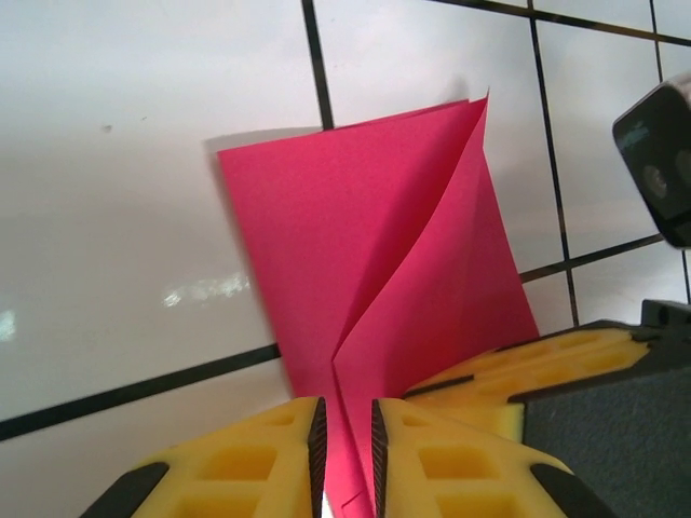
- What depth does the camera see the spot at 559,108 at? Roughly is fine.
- 17 centimetres
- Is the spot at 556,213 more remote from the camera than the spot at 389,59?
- yep
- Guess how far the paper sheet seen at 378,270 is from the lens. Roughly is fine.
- 12 centimetres
